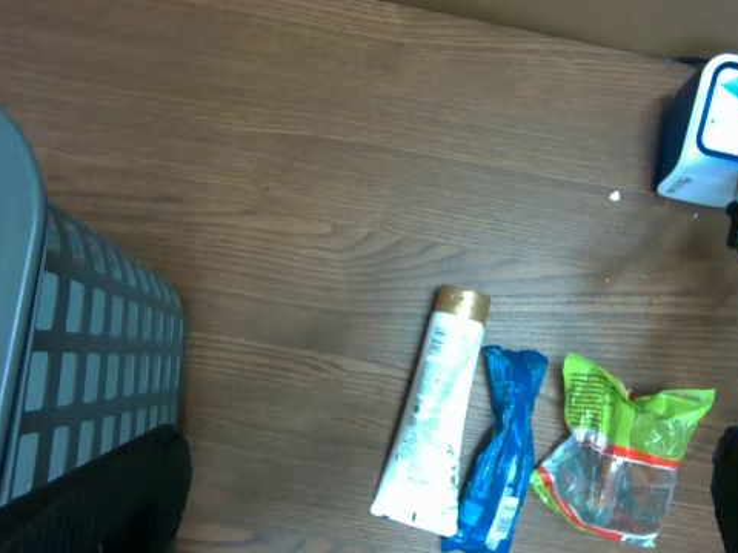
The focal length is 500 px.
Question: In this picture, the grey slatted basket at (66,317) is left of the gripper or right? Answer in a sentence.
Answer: In the photo, the grey slatted basket at (66,317) is found to the left of the gripper.

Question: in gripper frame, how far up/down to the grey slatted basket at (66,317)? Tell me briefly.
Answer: You'd move 5.3 centimetres down.

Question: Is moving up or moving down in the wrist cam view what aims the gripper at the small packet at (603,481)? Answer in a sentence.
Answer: In image space, the end effector points at the small packet at (603,481) after moving down.

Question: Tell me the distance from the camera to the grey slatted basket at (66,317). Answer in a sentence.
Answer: The depth at the grey slatted basket at (66,317) is 24.5 centimetres.

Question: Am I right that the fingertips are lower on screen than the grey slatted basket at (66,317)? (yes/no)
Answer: Yes.

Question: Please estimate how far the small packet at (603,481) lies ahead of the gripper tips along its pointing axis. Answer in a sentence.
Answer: The small packet at (603,481) lies ahead of the gripper tips, along the gripper axis, by 23.1 centimetres.

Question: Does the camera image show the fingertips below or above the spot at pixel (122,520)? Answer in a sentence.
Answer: The fingertips appear above the spot at pixel (122,520) in the camera image.

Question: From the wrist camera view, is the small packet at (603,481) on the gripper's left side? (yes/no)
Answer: no

